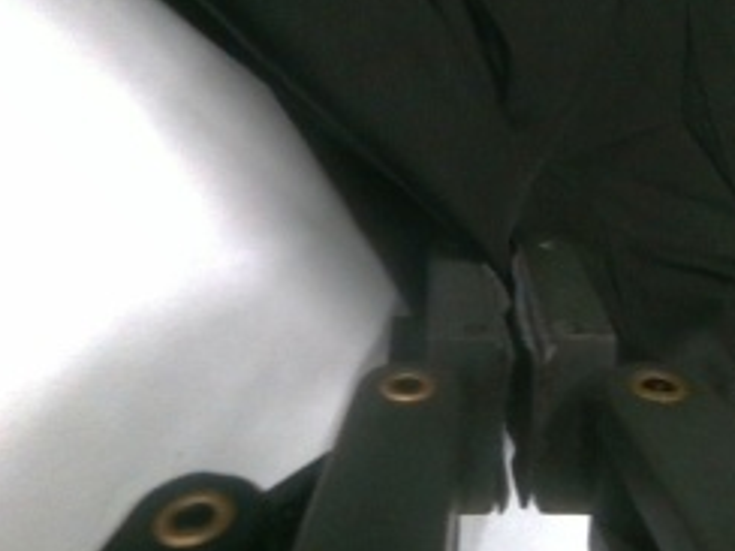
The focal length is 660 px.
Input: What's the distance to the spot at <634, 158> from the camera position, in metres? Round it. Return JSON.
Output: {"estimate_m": 0.16}
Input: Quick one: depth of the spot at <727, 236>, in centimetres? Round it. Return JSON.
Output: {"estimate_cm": 17}
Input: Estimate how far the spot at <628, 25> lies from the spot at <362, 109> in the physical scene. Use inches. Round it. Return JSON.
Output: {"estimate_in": 4}
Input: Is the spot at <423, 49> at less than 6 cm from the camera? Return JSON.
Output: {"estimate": false}
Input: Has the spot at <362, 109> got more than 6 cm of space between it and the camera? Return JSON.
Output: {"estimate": true}
